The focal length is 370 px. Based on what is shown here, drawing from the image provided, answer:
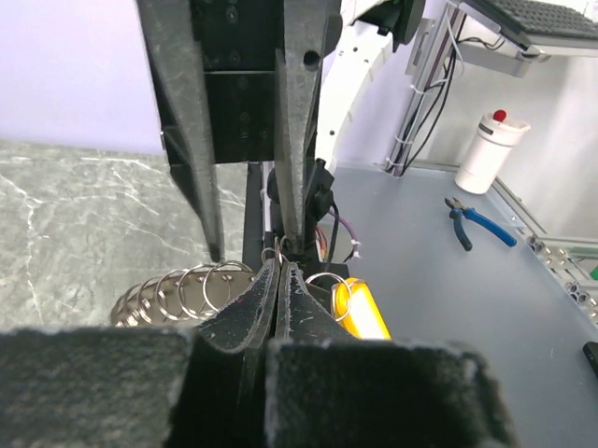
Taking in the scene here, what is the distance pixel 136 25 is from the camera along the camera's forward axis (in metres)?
0.625

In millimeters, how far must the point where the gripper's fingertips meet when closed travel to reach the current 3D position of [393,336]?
372

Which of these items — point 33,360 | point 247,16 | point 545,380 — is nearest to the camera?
point 33,360

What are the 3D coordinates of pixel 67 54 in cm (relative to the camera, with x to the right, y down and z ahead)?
(-41.0, -30.6, 64.4)

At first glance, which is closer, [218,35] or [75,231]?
[218,35]

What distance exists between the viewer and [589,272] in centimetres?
66.3

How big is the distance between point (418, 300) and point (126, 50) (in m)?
0.651

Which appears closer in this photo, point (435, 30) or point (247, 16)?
point (247, 16)

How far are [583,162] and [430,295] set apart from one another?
2.475 feet

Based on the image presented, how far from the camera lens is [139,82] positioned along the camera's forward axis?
686 millimetres

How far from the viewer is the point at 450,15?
62.6 cm

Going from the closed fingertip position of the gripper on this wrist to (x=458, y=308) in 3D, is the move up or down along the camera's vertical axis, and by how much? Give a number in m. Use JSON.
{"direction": "down", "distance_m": 0.102}

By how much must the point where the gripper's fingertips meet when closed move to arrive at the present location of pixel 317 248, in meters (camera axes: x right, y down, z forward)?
(0.036, 0.017, 0.417)

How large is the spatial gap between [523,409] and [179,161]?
1.551ft

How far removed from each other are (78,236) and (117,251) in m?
0.066

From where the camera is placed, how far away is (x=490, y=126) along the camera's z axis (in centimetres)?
72.7

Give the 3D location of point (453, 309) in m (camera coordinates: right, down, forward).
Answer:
(0.226, 0.120, 0.527)

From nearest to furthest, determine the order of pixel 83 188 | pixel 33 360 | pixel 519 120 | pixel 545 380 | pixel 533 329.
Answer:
pixel 33 360
pixel 545 380
pixel 533 329
pixel 83 188
pixel 519 120

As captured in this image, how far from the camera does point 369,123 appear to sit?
0.787 meters

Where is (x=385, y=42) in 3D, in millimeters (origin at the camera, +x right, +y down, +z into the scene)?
(111, -233, 459)

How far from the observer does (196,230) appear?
22.70 inches

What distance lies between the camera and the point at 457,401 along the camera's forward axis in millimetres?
30

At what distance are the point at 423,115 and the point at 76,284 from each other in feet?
2.235

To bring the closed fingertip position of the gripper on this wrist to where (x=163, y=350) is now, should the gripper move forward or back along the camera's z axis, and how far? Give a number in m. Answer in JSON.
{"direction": "back", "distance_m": 0.116}

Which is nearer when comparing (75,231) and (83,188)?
(75,231)

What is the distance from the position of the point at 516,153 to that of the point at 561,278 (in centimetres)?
42.6

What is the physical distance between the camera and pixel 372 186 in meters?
0.764
